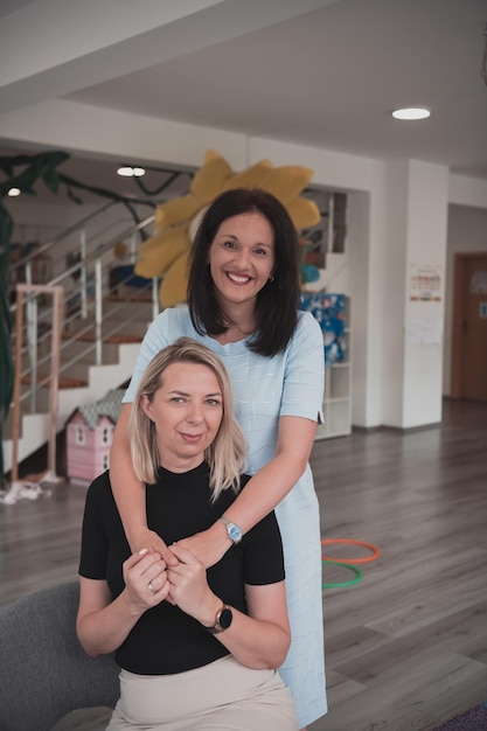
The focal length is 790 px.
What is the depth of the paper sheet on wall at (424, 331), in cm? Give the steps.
Edge pixels: (406, 330), (442, 330)
True size ≈ 34.8 cm
Size in pixels = 442 − 406 = 36 px
Depth = focal length × true size ÷ size in pixels = 790 × 34.8 ÷ 36 = 763.7 cm
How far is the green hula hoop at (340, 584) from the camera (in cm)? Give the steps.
Edge pixels: (324, 582), (359, 582)
True size ≈ 16.6 cm
Size in pixels = 359 − 324 = 35 px
Depth = focal length × true size ÷ size in pixels = 790 × 16.6 ÷ 35 = 374.7 cm
